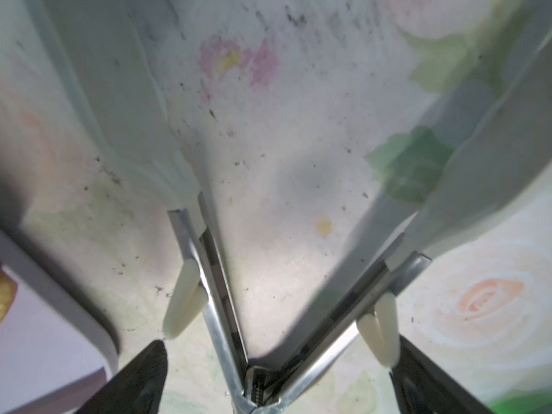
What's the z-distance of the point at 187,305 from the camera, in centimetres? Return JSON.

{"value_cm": 8.0}

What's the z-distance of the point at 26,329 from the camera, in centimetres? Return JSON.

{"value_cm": 12.4}

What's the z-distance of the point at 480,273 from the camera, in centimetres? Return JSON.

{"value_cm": 11.4}

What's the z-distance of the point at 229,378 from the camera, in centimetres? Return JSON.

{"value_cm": 11.4}

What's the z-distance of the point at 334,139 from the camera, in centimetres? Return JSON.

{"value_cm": 9.3}

